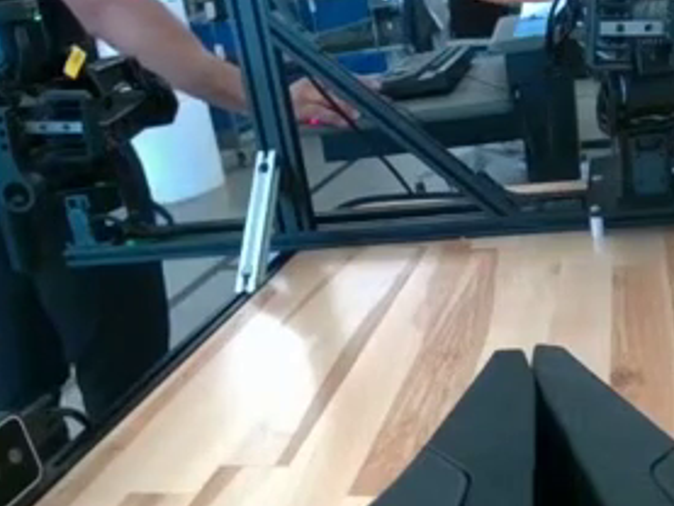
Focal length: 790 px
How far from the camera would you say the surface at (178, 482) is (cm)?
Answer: Approximately 46.2 cm.
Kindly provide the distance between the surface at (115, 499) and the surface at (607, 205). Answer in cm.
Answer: Approximately 48.5 cm.
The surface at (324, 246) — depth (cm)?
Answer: Approximately 81.5 cm.
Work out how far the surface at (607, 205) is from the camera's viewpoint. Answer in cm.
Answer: Approximately 71.1 cm.
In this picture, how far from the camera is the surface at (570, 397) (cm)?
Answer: Approximately 8.6 cm.
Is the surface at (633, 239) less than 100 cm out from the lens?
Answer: Yes.
